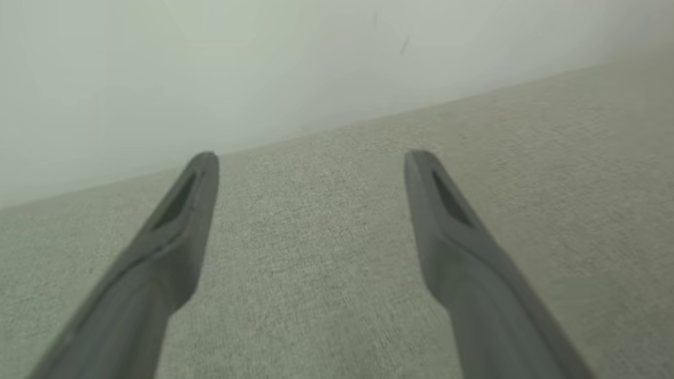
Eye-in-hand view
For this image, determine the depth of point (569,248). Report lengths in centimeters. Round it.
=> Point (569,248) sits about 21 centimeters away.
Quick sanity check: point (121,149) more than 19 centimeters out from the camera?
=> Yes.
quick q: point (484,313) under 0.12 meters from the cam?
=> Yes.
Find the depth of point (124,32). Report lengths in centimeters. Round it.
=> Point (124,32) sits about 40 centimeters away.
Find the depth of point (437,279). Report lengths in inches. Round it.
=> Its depth is about 4 inches.
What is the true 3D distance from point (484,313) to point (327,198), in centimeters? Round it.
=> roughly 19 centimeters
